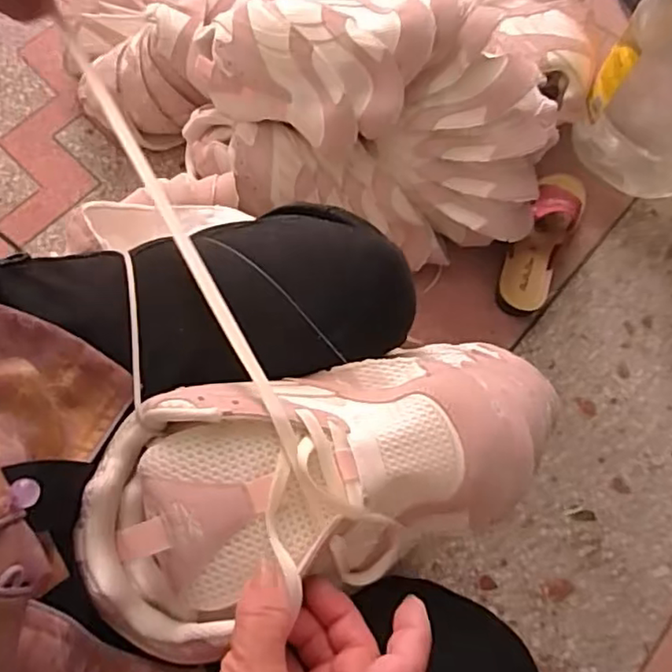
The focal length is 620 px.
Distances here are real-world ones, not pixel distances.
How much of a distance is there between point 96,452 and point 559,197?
0.709 m

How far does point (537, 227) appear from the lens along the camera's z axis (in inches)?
33.99

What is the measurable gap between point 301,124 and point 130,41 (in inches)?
12.69

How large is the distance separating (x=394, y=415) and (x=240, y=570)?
0.108 metres

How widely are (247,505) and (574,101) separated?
76.9 cm

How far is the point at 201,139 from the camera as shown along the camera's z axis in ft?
2.484

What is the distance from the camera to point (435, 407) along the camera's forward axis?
0.337 metres

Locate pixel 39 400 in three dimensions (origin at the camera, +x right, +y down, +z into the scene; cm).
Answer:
(-15.2, 3.1, 32.0)

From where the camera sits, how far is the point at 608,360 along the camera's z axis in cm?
84.5

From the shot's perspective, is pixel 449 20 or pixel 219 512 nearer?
pixel 219 512

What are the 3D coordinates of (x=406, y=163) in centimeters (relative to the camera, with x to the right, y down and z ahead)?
(8.5, -21.2, 74.2)

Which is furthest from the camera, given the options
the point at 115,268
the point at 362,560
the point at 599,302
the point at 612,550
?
the point at 599,302

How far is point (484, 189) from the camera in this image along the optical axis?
0.725 metres

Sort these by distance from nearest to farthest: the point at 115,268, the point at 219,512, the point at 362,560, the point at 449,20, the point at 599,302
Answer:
1. the point at 219,512
2. the point at 362,560
3. the point at 115,268
4. the point at 449,20
5. the point at 599,302

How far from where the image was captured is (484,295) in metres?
0.849

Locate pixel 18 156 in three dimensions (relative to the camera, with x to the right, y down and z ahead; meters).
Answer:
(-0.478, -0.272, 0.899)

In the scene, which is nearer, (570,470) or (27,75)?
(570,470)

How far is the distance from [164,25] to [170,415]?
0.637 meters

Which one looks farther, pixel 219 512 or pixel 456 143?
pixel 456 143

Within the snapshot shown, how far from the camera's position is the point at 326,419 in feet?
1.101

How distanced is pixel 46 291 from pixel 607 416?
0.704 m

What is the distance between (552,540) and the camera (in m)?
0.783

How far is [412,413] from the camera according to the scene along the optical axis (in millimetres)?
338
